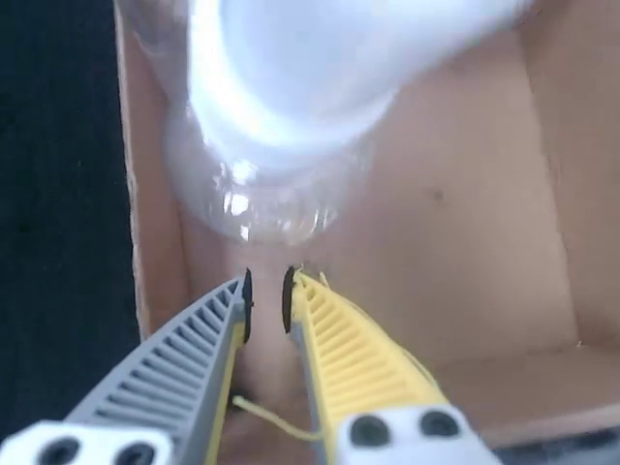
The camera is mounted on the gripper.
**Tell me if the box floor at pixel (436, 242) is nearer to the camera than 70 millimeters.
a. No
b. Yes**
a

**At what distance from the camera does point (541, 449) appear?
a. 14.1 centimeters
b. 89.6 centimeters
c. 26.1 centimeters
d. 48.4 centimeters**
a

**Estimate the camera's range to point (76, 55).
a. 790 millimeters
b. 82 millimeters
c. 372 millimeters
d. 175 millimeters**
d

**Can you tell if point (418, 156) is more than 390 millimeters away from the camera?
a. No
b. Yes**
a

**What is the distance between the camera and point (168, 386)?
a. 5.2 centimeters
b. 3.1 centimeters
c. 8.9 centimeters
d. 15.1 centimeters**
c

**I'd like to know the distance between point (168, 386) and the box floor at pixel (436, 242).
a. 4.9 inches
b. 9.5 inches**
a

